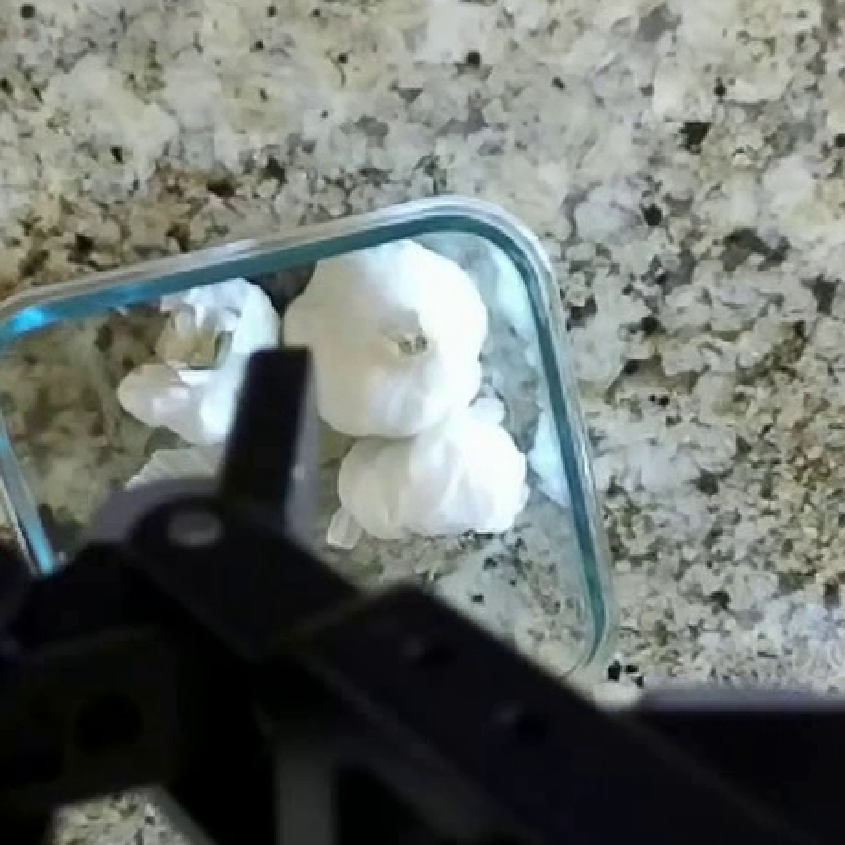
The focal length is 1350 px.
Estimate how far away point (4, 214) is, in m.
0.414
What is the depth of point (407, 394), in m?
0.394
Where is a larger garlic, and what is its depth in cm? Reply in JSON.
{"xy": [431, 483], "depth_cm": 40.2}
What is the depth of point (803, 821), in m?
0.080
